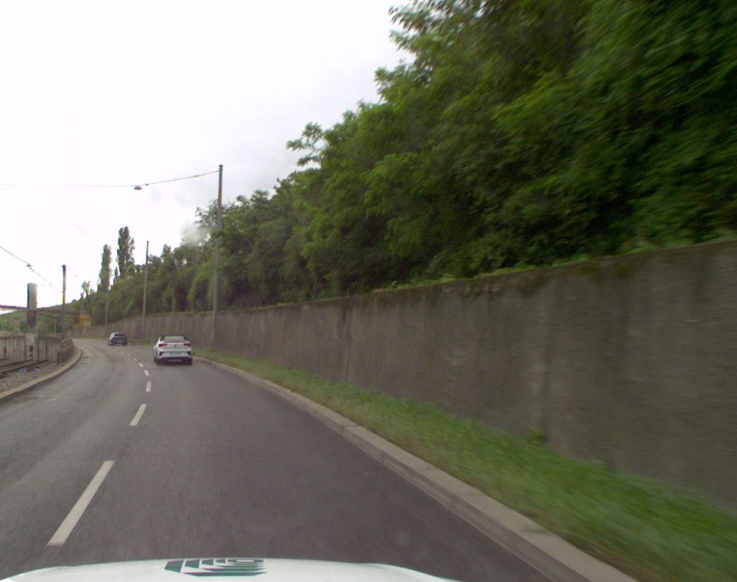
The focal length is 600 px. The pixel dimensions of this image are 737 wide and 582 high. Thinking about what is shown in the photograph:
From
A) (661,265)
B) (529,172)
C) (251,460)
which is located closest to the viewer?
(661,265)

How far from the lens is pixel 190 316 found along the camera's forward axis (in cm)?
4500

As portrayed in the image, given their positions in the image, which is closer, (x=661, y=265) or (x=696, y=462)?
(x=696, y=462)

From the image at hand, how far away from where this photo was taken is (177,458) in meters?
6.93

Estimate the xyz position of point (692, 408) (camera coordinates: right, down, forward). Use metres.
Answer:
(2.29, 0.89, 5.24)

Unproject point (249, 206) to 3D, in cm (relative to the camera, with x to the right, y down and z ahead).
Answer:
(-689, -480, 3415)

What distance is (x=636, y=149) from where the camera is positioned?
9469 millimetres

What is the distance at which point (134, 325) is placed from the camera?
72.1 metres

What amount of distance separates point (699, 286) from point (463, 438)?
285cm

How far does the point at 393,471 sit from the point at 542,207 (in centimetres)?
512

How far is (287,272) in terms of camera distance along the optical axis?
1042 inches

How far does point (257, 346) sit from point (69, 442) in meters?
17.9

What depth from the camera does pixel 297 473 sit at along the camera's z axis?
21.3ft

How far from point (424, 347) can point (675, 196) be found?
157 inches

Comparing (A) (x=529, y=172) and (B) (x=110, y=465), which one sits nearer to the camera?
(B) (x=110, y=465)

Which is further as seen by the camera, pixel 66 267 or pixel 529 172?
pixel 66 267

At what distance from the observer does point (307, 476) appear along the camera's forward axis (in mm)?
6378

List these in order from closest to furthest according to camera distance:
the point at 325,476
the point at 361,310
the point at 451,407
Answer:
the point at 325,476, the point at 451,407, the point at 361,310

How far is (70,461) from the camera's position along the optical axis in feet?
21.6

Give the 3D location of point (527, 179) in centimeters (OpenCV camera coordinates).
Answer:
(233, -171, 1071)

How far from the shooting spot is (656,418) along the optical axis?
219 inches

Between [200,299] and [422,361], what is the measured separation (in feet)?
134

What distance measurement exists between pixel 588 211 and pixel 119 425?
28.0ft
